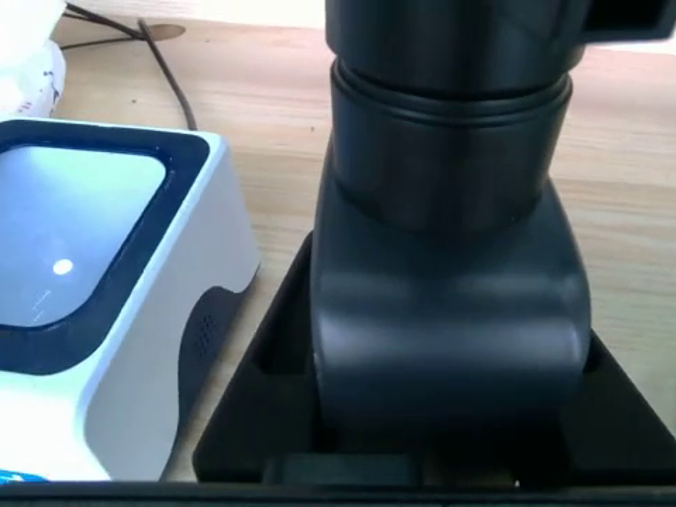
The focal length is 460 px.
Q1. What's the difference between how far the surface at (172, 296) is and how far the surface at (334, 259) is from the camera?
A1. The gap is 7.1 cm.

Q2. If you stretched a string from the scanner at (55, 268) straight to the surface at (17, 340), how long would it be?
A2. Somewhere around 2.6 cm.

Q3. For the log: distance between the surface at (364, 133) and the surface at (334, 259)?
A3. Straight line: 1.8 cm.

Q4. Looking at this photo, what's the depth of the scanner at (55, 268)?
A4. Approximately 13.6 cm.

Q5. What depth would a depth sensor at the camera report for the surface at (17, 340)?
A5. Approximately 11.7 cm.

